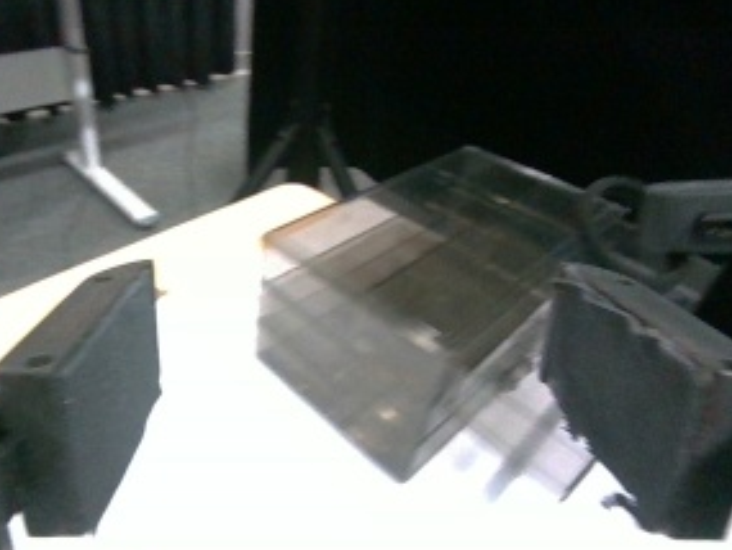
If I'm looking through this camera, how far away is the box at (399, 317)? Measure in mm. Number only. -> 286
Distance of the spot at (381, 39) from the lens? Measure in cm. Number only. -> 145.3
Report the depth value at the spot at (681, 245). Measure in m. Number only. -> 0.229
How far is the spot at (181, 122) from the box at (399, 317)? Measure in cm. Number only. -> 211.0
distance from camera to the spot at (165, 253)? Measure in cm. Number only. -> 49.1
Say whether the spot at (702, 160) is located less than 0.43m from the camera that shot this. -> No.
